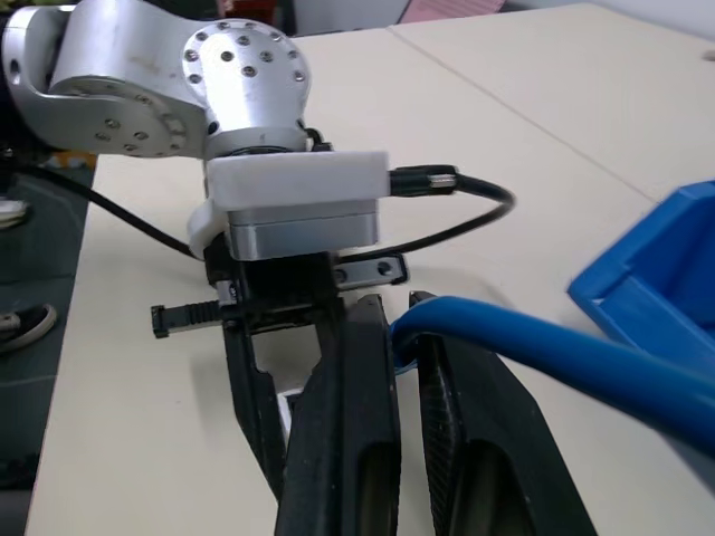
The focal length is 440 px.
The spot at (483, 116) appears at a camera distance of 437mm.
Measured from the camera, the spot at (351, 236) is 134mm away.
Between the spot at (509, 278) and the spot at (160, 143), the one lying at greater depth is the spot at (509, 278).
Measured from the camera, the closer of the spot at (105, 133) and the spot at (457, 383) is the spot at (457, 383).
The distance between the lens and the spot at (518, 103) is 463mm.
